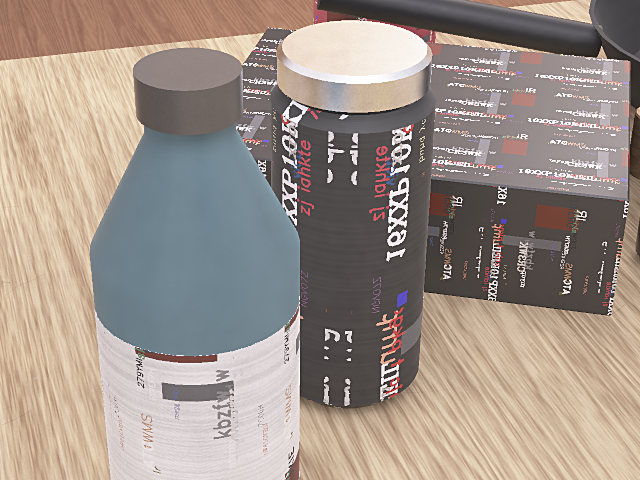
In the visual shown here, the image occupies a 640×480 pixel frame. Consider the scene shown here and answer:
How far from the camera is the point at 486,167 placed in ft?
1.858

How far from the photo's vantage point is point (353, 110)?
442mm

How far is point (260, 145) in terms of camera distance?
58.2 cm

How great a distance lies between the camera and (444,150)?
1.904 ft

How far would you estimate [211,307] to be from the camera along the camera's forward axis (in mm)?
350

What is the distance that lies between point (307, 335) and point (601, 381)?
0.131 m

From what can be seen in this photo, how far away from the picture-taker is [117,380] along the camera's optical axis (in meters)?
0.374

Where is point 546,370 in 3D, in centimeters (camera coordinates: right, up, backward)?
(9.7, -5.6, -53.8)

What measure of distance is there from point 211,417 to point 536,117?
0.300m

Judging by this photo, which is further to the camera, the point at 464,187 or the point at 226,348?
the point at 464,187

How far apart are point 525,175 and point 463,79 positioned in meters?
0.106

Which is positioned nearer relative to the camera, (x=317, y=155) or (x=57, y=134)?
(x=317, y=155)

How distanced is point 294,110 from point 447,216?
0.135 metres

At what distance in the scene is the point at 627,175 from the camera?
0.561 m

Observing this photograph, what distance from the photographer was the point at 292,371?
385mm

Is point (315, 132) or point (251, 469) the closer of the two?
point (251, 469)

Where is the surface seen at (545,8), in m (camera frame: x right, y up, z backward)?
(0.163, 0.168, -0.914)

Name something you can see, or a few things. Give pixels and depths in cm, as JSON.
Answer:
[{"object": "bottle", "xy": [197, 289], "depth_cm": 34.8}]
